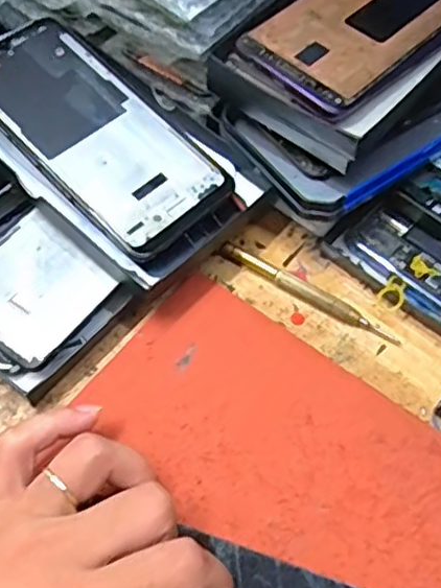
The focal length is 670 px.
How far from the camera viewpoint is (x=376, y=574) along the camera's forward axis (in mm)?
290

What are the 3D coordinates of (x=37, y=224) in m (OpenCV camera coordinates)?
(-0.101, -0.039, 0.368)

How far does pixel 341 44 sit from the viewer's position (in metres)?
0.345

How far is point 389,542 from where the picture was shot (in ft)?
0.977

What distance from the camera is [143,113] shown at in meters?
0.373

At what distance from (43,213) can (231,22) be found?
0.147 meters

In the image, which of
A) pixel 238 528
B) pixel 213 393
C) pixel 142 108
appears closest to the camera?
pixel 238 528

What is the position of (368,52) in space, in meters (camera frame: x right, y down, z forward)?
(0.077, -0.125, 0.344)

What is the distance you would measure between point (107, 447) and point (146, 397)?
0.057 metres

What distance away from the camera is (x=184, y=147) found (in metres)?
0.368

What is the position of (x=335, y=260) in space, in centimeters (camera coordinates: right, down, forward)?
(6.4, -1.9, 37.5)

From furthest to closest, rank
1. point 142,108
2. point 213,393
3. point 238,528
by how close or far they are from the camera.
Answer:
point 142,108, point 213,393, point 238,528

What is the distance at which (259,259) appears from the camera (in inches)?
14.74

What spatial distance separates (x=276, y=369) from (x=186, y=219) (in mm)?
89

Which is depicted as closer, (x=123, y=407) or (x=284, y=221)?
(x=123, y=407)

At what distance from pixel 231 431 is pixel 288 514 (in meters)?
0.045

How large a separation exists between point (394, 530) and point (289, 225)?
17.2cm

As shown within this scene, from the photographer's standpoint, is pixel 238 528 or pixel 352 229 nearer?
pixel 238 528

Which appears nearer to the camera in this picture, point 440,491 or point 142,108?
point 440,491

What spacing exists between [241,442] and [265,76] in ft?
0.609

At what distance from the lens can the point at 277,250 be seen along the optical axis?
0.382 m

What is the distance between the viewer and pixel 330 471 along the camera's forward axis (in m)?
0.314

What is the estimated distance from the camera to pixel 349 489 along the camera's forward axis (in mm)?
310
